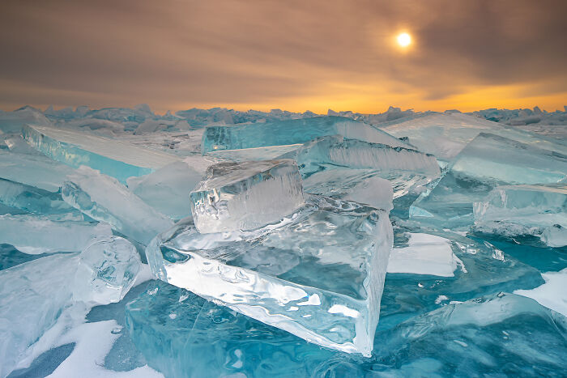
depth of the tilted ice shard at x=292, y=269 (m): 1.7
